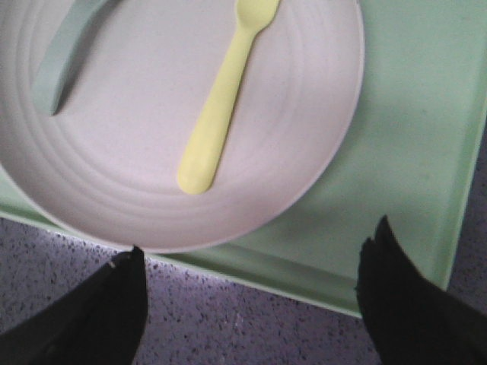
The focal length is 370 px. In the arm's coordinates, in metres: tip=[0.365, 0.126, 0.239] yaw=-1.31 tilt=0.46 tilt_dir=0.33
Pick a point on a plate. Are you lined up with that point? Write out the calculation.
Plate: pixel (95, 165)
Spot straight below the gripper: (256, 242)
Offset right in the picture ~ -0.099 m
Offset up in the picture ~ 0.050 m
Picture right, in the arm's axes = (cos(yaw), sin(yaw)) = (cos(-1.31), sin(-1.31)) = (0.258, -0.966)
Picture up, in the arm's axes = (-sin(yaw), cos(yaw)) = (0.966, 0.258)
Move = offset right * picture right + offset up * picture up = -0.099 * (0.258, -0.966) + 0.050 * (0.966, 0.258) = (0.023, 0.109) m
Target = tip + move = (0.365, 0.126) + (0.023, 0.109) = (0.388, 0.235) m
Distance to move = sqrt(0.023**2 + 0.109**2) = 0.111 m
Lined up (within 0.02 m)? 0.111 >= 0.02, so no
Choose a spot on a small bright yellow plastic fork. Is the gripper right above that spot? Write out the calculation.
Small bright yellow plastic fork: pixel (256, 14)
Spot straight below the gripper: (256, 242)
Offset right in the picture ~ 0.003 m
Offset up in the picture ~ 0.144 m
Picture right, in the arm's axes = (cos(yaw), sin(yaw)) = (cos(-1.31), sin(-1.31)) = (0.258, -0.966)
Picture up, in the arm's axes = (-sin(yaw), cos(yaw)) = (0.966, 0.258)
Move = offset right * picture right + offset up * picture up = 0.003 * (0.258, -0.966) + 0.144 * (0.966, 0.258) = (0.140, 0.034) m
Target = tip + move = (0.365, 0.126) + (0.140, 0.034) = (0.505, 0.160) m
Distance to move = sqrt(0.140**2 + 0.034**2) = 0.144 m
Lined up (within 0.02 m)? 0.144 >= 0.02, so no
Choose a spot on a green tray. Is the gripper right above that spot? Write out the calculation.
Green tray: pixel (403, 165)
Spot straight below the gripper: (256, 242)
Offset right in the picture ~ 0.093 m
Offset up in the picture ~ 0.047 m
Picture right, in the arm's axes = (cos(yaw), sin(yaw)) = (cos(-1.31), sin(-1.31)) = (0.258, -0.966)
Picture up, in the arm's axes = (-sin(yaw), cos(yaw)) = (0.966, 0.258)
Move = offset right * picture right + offset up * picture up = 0.093 * (0.258, -0.966) + 0.047 * (0.966, 0.258) = (0.069, -0.078) m
Target = tip + move = (0.365, 0.126) + (0.069, -0.078) = (0.434, 0.048) m
Distance to move = sqrt(0.069**2 + (-0.078)**2) = 0.104 m
Lined up (within 0.02 m)? 0.104 >= 0.02, so no
